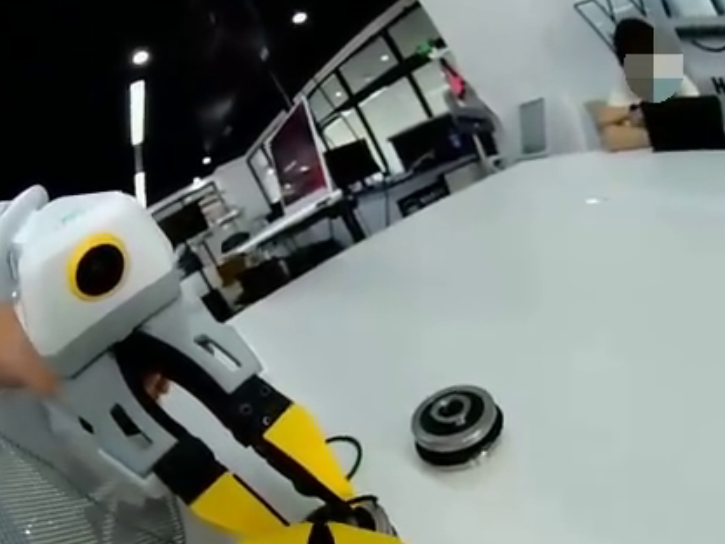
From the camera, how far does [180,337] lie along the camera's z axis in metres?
0.152

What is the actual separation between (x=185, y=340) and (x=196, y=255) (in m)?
3.689

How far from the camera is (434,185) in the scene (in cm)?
226.4

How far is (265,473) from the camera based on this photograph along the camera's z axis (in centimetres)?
19.3

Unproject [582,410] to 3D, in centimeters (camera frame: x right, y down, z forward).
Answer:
(11.0, 6.1, 14.8)

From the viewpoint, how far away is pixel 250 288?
3.537 metres

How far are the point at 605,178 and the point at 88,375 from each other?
74.8 cm

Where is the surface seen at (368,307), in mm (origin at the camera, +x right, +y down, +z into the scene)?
(7, 39, 399)

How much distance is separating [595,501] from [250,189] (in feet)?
16.716

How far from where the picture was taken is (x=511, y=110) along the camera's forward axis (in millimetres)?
2149

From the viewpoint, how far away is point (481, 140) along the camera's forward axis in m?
2.348

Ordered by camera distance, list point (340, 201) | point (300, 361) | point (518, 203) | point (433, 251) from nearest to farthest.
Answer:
point (300, 361)
point (433, 251)
point (518, 203)
point (340, 201)

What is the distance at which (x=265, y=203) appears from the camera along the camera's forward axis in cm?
485.9

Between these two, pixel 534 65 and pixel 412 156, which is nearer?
pixel 534 65

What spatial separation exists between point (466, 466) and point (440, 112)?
12.024 ft

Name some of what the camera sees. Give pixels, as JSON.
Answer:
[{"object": "thin black rubber ring", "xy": [358, 447]}]

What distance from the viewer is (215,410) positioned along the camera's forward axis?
5.80 inches

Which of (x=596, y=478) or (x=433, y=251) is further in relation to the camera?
(x=433, y=251)
